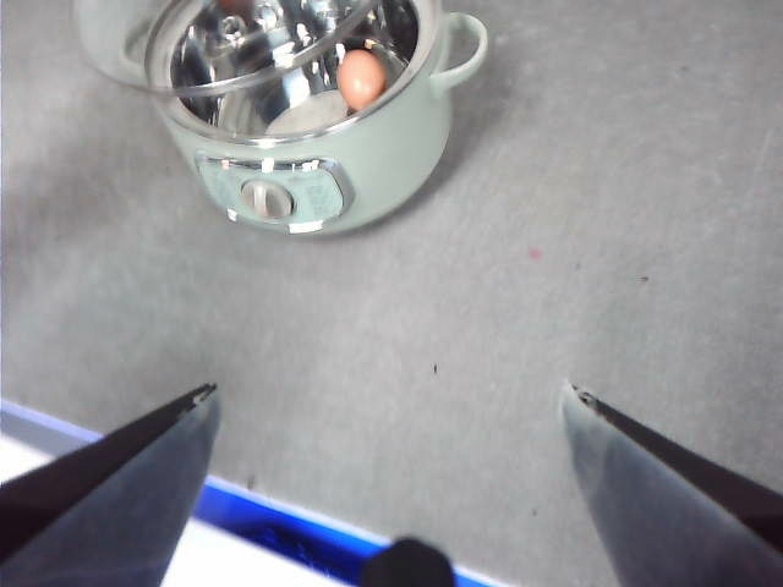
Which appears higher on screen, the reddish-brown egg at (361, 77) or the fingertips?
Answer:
The reddish-brown egg at (361, 77) is higher in the image.
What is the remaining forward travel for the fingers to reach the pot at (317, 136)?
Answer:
28.0 cm forward.
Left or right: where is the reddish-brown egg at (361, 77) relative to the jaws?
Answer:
I'd say left.
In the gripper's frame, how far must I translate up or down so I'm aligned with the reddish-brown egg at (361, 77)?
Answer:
Shift 7.2 cm up.
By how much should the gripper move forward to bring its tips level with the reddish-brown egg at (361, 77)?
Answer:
38.7 cm ahead.
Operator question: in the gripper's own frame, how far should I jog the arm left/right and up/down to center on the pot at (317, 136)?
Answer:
It's 5.7 cm left and 3.5 cm up.
